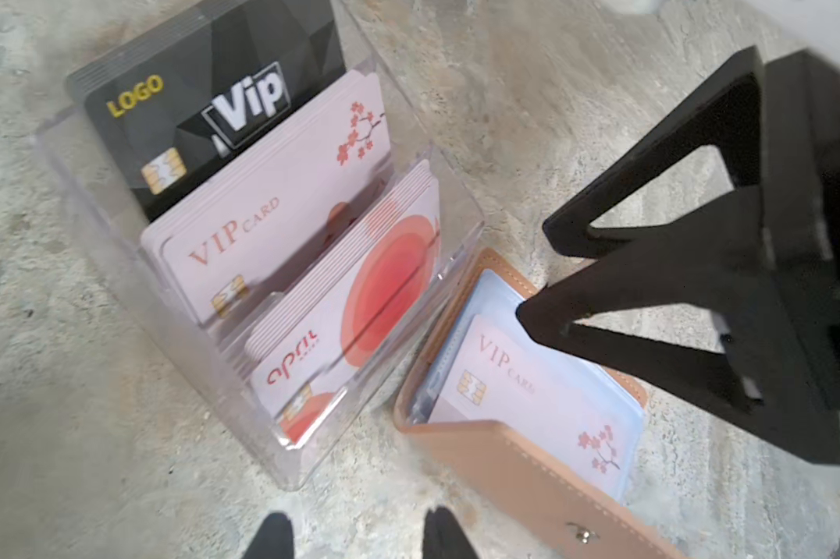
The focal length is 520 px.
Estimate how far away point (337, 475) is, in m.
0.181
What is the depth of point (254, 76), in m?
0.154
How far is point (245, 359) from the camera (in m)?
0.143
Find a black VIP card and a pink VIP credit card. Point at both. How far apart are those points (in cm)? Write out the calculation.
Black VIP card: at (208, 79), depth: about 14.5 cm
Pink VIP credit card: at (239, 238), depth: about 14.9 cm
Offset in the image plane: about 4.2 cm
Depth offset = 14.9 - 14.5 = 0.4 cm
Total distance = sqrt(offset in the image plane^2 + depth offset^2) = sqrt(4.2^2 + 0.4^2) = 4.2 cm
